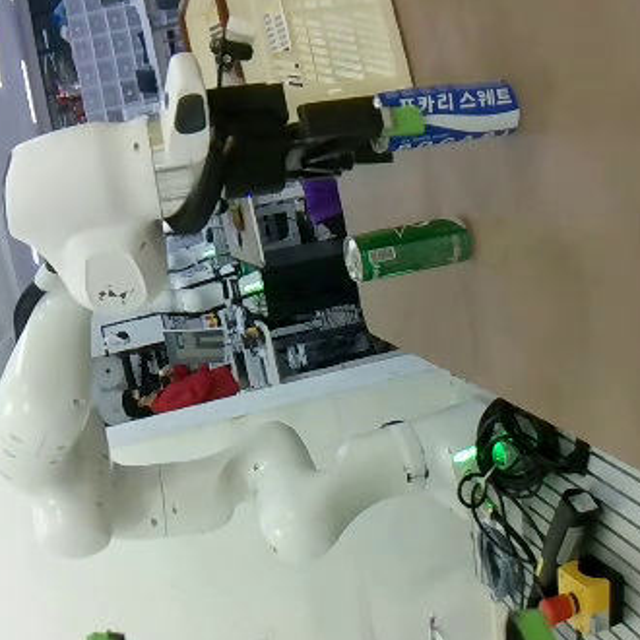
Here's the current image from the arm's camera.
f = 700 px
Prompt: Would a person facing the camera need to reach to their right to get the blue can @ <464, 109>?
Response: No

Prompt: Suppose a camera move to centre the blue can @ <464, 109> is too small. Which side of centre will the blue can @ <464, 109> still be on, right or left?
Response: Right

Prompt: If detections are sorted by top-left-origin y in descending order, which comes first, the blue can @ <464, 109> or the green can @ <390, 253>?
Response: The green can

